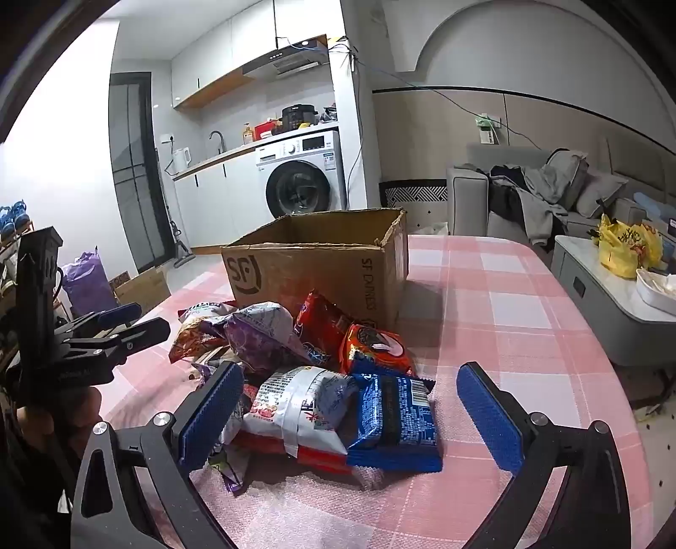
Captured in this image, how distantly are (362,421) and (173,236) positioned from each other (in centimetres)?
313.1

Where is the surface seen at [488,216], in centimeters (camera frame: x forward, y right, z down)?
(132.0, 80.5, -44.9)

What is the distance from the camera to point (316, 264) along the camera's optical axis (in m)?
0.27

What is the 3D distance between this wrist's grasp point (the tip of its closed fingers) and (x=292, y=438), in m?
0.08

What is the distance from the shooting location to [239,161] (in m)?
1.93

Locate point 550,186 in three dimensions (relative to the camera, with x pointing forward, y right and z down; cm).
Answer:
(125.9, 135.2, -72.3)

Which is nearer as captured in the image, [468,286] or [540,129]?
[468,286]

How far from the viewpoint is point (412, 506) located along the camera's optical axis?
13.3 cm

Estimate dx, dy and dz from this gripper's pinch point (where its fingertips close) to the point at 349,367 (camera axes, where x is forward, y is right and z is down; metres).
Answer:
(0.084, -0.002, 0.027)

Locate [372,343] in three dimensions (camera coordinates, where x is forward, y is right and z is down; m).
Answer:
(0.235, 0.021, 0.046)

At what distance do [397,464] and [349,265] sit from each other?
183 mm

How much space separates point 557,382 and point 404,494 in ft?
0.63

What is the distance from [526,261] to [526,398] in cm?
35.6

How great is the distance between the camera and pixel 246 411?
169 mm

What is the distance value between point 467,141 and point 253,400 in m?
2.34

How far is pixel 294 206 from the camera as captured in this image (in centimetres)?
195.3

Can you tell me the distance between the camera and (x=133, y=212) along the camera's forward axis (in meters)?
1.92

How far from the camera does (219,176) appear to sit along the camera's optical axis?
6.788ft

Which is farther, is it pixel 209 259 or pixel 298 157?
pixel 209 259

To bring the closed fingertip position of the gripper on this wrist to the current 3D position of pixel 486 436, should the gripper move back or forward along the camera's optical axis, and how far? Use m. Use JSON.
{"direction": "back", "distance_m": 0.055}

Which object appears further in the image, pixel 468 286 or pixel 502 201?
pixel 502 201

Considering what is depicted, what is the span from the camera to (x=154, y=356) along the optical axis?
30.5 cm

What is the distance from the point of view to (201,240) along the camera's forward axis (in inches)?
99.14

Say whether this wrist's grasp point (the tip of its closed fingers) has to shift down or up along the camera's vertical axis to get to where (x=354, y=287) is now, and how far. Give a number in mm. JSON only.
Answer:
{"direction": "up", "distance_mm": 42}

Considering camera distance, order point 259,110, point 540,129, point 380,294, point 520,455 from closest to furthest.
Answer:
1. point 520,455
2. point 380,294
3. point 540,129
4. point 259,110

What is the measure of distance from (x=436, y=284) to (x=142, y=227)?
2974mm

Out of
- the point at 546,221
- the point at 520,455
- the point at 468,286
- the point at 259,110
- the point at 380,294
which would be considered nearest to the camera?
the point at 520,455
